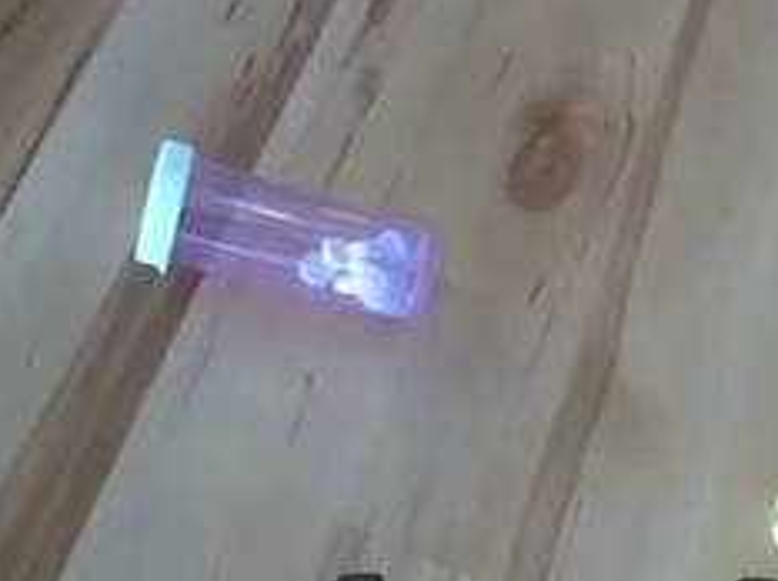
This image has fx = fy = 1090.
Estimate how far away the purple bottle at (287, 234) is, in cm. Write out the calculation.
True size ≈ 6.4 cm
Edge pixels: (144, 199), (432, 271)
Size in pixels = √((432 - 144)² + (271 - 199)²) = 297 px
Distance = focal length × true size / size in pixels = 1090 × 6.4 / 297 = 23.5 cm
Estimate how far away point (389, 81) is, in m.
0.273
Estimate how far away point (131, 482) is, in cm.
22.8
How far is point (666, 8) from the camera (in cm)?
30.6
